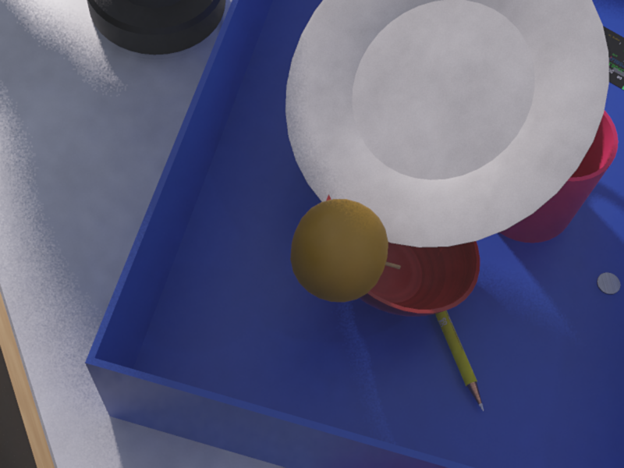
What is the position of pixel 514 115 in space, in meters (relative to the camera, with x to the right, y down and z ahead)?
(0.141, -0.082, 0.642)

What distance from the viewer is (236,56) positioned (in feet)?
2.443

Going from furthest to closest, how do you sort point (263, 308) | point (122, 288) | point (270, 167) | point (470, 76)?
point (270, 167) → point (263, 308) → point (470, 76) → point (122, 288)

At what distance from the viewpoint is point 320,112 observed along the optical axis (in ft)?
2.275

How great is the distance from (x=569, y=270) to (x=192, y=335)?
0.304 meters

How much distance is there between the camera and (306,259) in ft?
1.916

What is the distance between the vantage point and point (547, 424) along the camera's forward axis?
0.682 meters

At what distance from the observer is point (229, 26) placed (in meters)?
0.685

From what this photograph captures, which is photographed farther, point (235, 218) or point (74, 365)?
point (235, 218)

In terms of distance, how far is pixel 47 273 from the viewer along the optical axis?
2.333 ft

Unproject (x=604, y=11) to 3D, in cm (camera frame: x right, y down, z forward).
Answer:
(27.4, -20.9, 86.6)

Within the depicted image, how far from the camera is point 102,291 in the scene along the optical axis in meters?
0.708

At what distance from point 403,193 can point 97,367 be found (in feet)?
0.806

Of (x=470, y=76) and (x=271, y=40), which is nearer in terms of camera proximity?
(x=470, y=76)

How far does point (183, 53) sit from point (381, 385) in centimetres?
34.3

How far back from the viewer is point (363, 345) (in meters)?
0.700

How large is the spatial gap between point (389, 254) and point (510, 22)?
195mm

